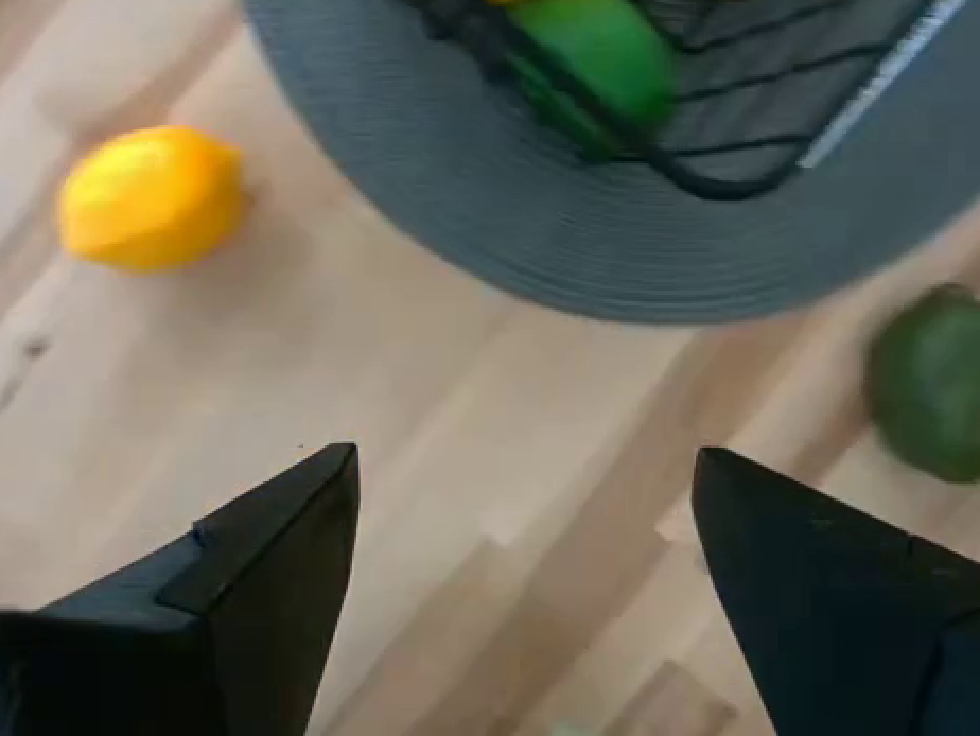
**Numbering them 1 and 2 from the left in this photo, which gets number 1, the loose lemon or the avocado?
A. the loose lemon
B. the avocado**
A. the loose lemon

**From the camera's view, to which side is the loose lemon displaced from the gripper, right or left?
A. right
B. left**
B. left

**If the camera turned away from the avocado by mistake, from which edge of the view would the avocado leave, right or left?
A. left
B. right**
B. right

